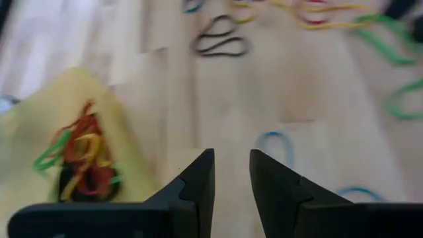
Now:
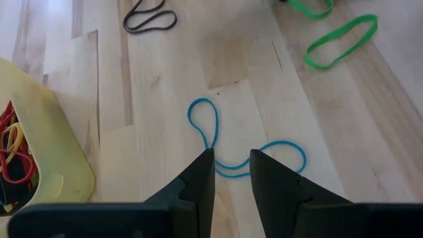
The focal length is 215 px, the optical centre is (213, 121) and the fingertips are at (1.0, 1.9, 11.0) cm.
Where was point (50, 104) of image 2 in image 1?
[120, 117]
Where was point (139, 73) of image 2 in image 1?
[207, 97]
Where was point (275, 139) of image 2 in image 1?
[351, 185]
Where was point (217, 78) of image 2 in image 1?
[290, 114]
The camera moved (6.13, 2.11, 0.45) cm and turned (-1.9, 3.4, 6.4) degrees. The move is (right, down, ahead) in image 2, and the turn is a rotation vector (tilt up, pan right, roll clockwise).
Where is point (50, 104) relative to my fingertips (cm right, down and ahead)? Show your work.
In image 1: (120, 117)
Lens distortion: small
With the camera's turn undone = (120, 117) rotated by (1.9, -3.4, -6.4) degrees = (104, 121)
Parallax in x = 104 − 50 = 54 px
Pixels from centre = 104 − 213 = -109 px
Depth = (focal length × move right − pixels from centre × move ahead) / parallax = (215 × 6.13 − (-109) × 0.45) / 54 = (1317.95 − (-49.05)) / 54 = 1367 / 54 = 25.3 cm
Right of the camera ≈ -19.4 cm
Down from the camera ≈ -2.0 cm
Offset = (right, down, depth) − fingertips = (-19.4, -2.0, 25.3) − (1.0, 1.9, 11.0) = (-20.4, -3.9, 14.3) cm
Would closing now pinch that exact spot? no
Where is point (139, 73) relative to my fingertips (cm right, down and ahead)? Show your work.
In image 1: (207, 97)
Lens distortion: small
With the camera's turn undone = (207, 97) rotated by (1.9, -3.4, -6.4) degrees = (191, 91)
Parallax in x = 191 − 139 = 52 px
Pixels from centre = 191 − 213 = -22 px
Depth = (focal length × move right − pixels from centre × move ahead) / parallax = (215 × 6.13 − (-22) × 0.45) / 52 = (1317.95 − (-9.9)) / 52 = 1327.85 / 52 = 25.5 cm
Right of the camera = (x − centre x) × depth / focal length = (139 − 213) × 25.5 / 215 = -8.8 cm
Down from the camera = (y − centre y) × depth / focal length = (73 − 121) × 25.5 / 215 = -5.7 cm
Offset = (right, down, depth) − fingertips = (-8.8, -5.7, 25.5) − (1.0, 1.9, 11.0) = (-9.8, -7.6, 14.5) cm
Would closing now pinch that exact spot? no
